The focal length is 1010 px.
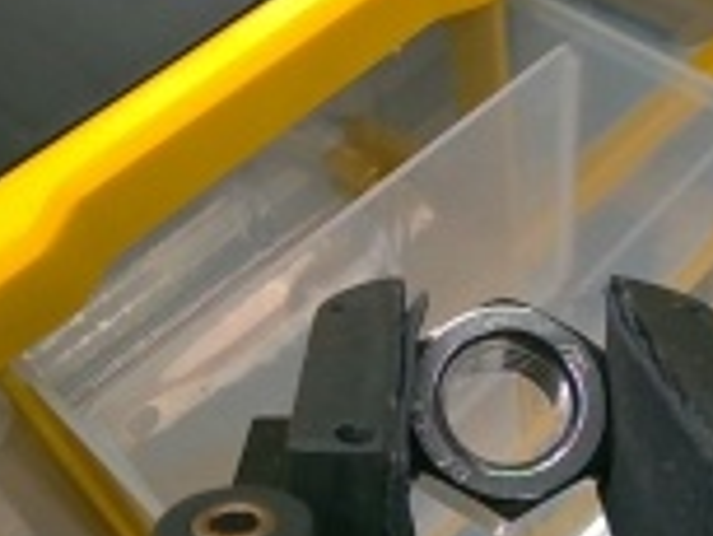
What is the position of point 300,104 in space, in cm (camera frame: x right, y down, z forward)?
(-0.9, -2.8, 17.6)

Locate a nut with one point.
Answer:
(510, 403)

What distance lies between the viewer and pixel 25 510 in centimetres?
18.6

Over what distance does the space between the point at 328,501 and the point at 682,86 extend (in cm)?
13.1

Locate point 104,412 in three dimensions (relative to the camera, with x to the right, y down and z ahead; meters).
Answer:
(-0.041, 0.024, 0.167)

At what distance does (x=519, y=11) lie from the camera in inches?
7.95

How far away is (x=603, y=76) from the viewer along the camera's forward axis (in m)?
0.193

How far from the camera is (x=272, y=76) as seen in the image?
6.65 inches

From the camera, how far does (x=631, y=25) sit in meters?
0.260

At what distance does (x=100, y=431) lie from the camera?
150mm

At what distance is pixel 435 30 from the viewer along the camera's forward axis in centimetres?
22.7

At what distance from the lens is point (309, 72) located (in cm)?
17.4
